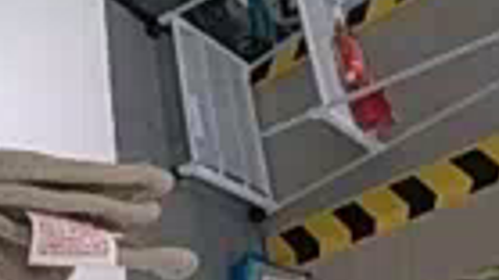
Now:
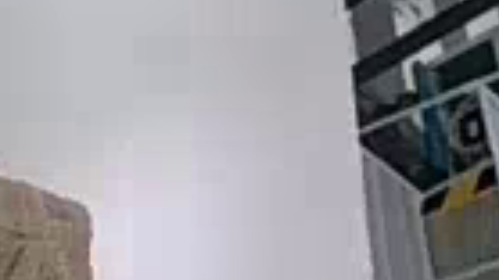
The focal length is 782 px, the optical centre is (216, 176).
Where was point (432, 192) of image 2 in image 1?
[258, 62]
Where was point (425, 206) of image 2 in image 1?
[252, 76]
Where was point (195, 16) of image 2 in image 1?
out of view
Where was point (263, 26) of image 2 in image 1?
out of view
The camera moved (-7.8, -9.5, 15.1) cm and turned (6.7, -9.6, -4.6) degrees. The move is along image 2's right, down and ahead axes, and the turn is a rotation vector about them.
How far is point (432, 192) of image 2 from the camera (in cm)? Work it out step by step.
Match in image 1: (258, 62)
Lens distortion: small
Without the rotation = (258, 62) rotated by (-6.7, 9.6, 4.6) degrees = (396, 162)
Disparity in x = 396 - 432 = -36 px
Pixels from centre = 396 - 216 = 180 px
Depth = (focal length * move right - pixels from centre * move ahead) / disparity = (782 * (-7.8) - 180 * 15.1) / (-36) = (-6099.6 - 2718) / (-36) = -8817.6 / (-36) = 244.9 cm
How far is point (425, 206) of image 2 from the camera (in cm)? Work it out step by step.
Match in image 1: (252, 76)
Lens distortion: small
Without the rotation = (252, 76) rotated by (-6.7, 9.6, 4.6) degrees = (389, 175)
Disparity in x = 389 - 425 = -36 px
Pixels from centre = 389 - 216 = 173 px
Depth = (focal length * move right - pixels from centre * move ahead) / disparity = (782 * (-7.8) - 173 * 15.1) / (-36) = (-6099.6 - 2612.3) / (-36) = -8711.9 / (-36) = 242.0 cm
